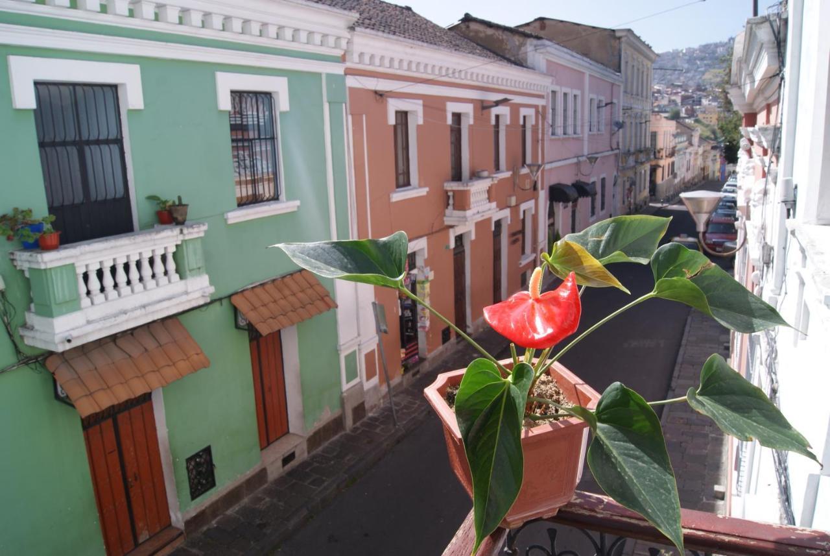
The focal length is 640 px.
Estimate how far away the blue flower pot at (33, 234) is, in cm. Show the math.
Endpoints: (32, 223), (32, 249)
Physical size ≈ 24.7 cm
Apparent size = 249 − 223 = 26 px
Depth = focal length × physical size ÷ apparent size = 640 × 24.7 ÷ 26 = 608.0 cm
